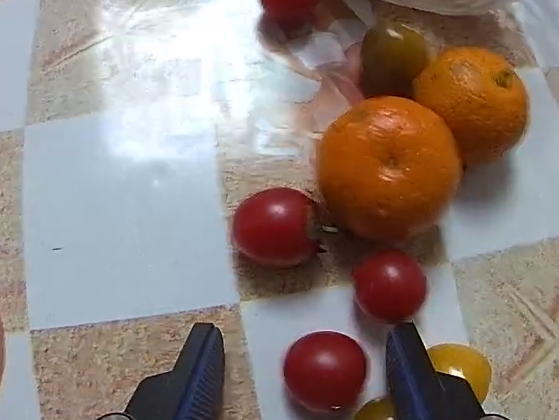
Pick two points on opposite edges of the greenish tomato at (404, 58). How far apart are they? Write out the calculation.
Actual size ≈ 2.3 cm
Endpoints: (359, 58), (431, 58)
Apparent size = 431 - 359 = 72 px
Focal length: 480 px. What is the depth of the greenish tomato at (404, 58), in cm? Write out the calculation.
Distance from the camera = focal length · actual size / apparent size = 480 · 2.3 / 72 = 15.3 cm
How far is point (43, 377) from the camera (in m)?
0.117
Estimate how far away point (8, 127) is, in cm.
13.8
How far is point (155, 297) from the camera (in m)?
0.128
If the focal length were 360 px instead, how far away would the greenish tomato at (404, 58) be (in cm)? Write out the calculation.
Distance from the camera = focal length · actual size / apparent size = 360 · 2.3 / 72 = 11.5 cm
